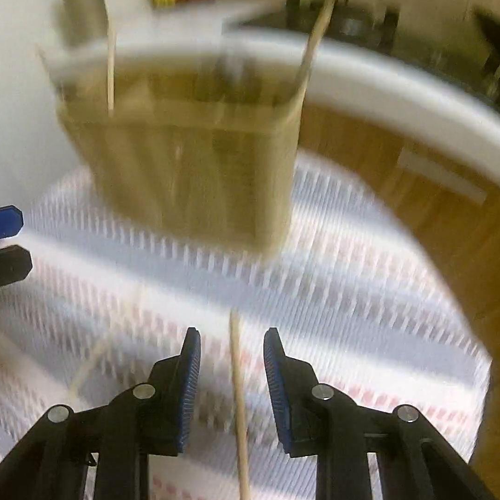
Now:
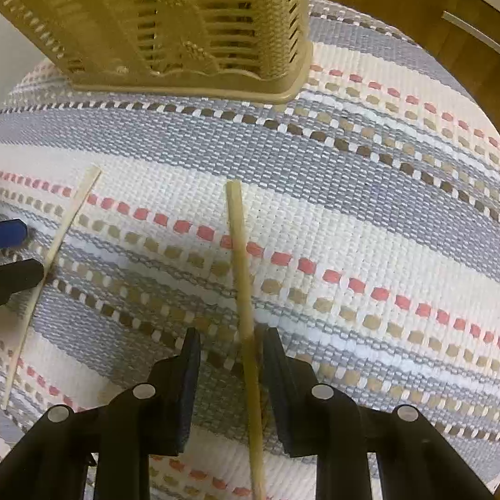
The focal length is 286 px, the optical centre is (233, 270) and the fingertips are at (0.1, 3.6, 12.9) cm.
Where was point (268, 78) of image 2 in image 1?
[260, 236]
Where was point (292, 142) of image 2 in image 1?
[273, 284]
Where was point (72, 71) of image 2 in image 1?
[120, 209]
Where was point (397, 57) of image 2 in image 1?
[351, 210]
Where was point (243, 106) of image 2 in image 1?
[242, 255]
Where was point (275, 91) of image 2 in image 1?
[264, 246]
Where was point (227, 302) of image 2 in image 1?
[227, 394]
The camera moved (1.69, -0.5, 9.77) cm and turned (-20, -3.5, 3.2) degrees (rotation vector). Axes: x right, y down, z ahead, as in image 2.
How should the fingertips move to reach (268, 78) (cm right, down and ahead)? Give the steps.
In image 1: (260, 236)
Lens distortion: too large to triangulate
Depth: about 14.1 cm
Right of the camera: about 2.1 cm
Down from the camera: about -11.4 cm
From the fingertips = (right, down, depth) - fingertips = (2.1, -11.4, 14.1) - (0.1, 3.6, 12.9) = (2.0, -15.0, 1.2) cm
If I closed now, would that point be between the fingertips? no
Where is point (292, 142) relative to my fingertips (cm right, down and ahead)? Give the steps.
In image 1: (273, 284)
Lens distortion: too large to triangulate
Depth: about 15.7 cm
Right of the camera: about 3.6 cm
Down from the camera: about -7.7 cm
From the fingertips = (right, down, depth) - fingertips = (3.6, -7.7, 15.7) - (0.1, 3.6, 12.9) = (3.5, -11.3, 2.8) cm
If I closed now, would that point be between the fingertips? no
